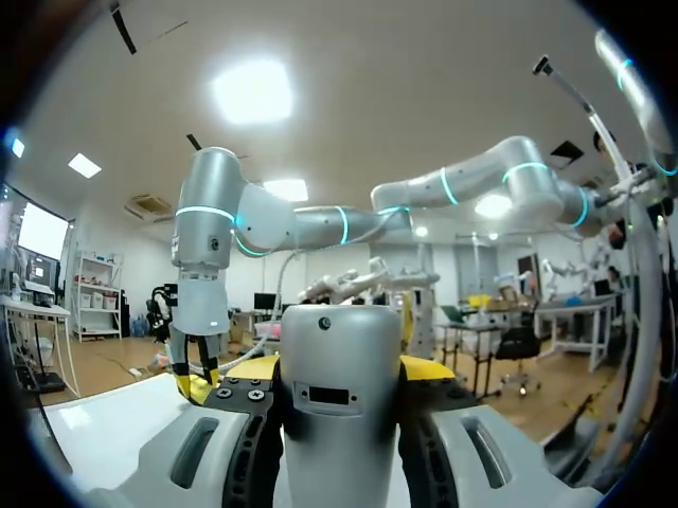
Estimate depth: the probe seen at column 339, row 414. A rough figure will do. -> Somewhere near 7 centimetres.
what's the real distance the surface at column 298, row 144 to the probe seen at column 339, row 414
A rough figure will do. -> About 260 centimetres apart.
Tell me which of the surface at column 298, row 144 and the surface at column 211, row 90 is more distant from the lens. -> It would be the surface at column 298, row 144.
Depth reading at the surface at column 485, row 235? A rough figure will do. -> About 436 centimetres from the camera.
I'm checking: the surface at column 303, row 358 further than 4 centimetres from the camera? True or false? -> True
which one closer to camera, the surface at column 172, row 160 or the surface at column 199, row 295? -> That would be the surface at column 199, row 295.
